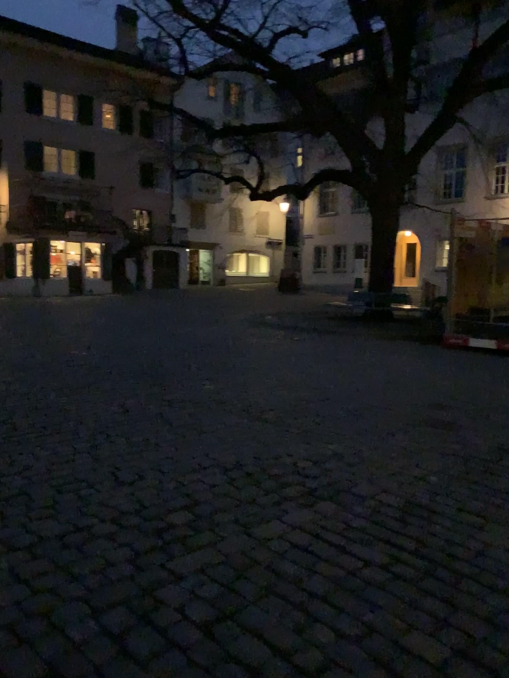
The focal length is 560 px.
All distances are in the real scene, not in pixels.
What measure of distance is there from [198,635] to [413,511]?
5.15 feet

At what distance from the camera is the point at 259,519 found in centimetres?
303

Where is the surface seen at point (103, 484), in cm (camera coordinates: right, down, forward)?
(-91, 93, 341)

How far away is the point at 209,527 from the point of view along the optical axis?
2.92 meters

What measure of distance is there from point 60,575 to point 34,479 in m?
1.14

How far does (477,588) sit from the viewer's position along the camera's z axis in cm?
244

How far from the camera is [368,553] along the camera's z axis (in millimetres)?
2693

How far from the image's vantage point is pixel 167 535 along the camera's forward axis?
2.82 meters

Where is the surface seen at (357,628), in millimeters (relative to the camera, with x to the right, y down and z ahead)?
(397, 1127, 2135)

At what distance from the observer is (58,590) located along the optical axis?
7.63ft

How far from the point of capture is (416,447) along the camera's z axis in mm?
4293

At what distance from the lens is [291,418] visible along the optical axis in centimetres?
496

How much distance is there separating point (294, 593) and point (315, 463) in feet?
5.17

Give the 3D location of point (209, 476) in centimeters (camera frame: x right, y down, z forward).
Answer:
(-28, 93, 361)

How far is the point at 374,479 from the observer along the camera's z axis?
3629mm
